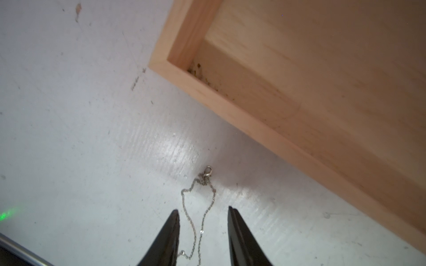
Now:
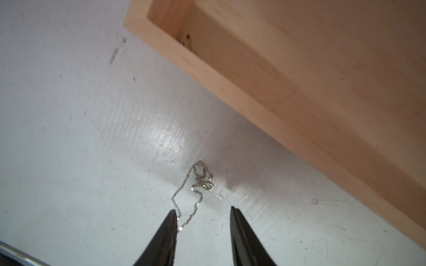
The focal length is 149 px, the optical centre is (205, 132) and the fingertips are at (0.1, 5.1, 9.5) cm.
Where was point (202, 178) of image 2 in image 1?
[213, 190]
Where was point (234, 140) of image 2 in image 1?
[242, 155]
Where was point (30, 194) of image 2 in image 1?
[58, 206]
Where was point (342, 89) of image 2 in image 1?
[345, 105]
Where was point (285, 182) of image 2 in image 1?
[295, 196]
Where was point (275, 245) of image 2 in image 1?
[288, 261]
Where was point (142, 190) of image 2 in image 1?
[157, 203]
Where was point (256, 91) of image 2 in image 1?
[262, 110]
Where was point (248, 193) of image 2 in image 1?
[258, 206]
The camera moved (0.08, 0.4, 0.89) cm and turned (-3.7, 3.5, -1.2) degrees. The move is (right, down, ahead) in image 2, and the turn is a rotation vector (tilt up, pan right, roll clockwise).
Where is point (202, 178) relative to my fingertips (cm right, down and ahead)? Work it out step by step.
Match in image 1: (213, 190)
Lens distortion: small
Without the rotation = (213, 190) rotated by (3.7, -3.5, 1.2) degrees = (203, 179)
Disparity in x = 203 − 202 = 1 px, too small to triangulate
Depth ≈ 11.3 cm
Right of the camera ≈ -0.2 cm
Down from the camera ≈ 3.2 cm
Offset = (right, down, depth) − fingertips = (-0.2, 3.2, 11.3) − (0.1, 5.1, 9.5) = (-0.3, -1.9, 1.8) cm
Would closing now pinch that exact spot? no
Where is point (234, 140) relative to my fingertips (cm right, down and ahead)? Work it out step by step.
Match in image 1: (242, 155)
Lens distortion: small
Without the rotation = (242, 155) rotated by (3.7, -3.5, 1.2) degrees = (232, 146)
Disparity in y = 146 − 140 = 6 px, too small to triangulate
Depth ≈ 10.3 cm
Right of the camera = (x − centre x) × depth ÷ focal length = (234 − 205) × 10.3 ÷ 149 = 2.0 cm
Down from the camera = (y − centre y) × depth ÷ focal length = (140 − 132) × 10.3 ÷ 149 = 0.6 cm
Offset = (right, down, depth) − fingertips = (2.0, 0.6, 10.3) − (0.1, 5.1, 9.5) = (1.9, -4.5, 0.8) cm
Would closing now pinch that exact spot? no
